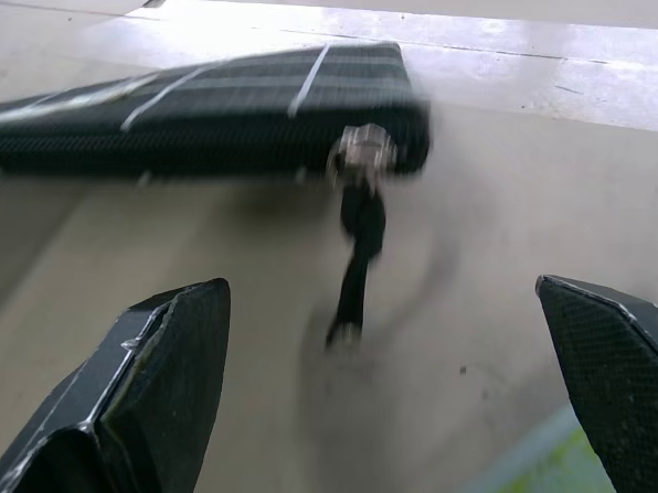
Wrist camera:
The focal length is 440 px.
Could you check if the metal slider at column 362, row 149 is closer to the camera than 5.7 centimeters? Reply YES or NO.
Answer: NO.
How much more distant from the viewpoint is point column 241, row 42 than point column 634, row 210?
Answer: 8.4 centimeters.
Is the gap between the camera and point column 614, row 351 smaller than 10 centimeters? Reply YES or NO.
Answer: YES.
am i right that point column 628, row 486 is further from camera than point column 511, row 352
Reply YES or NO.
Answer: NO.
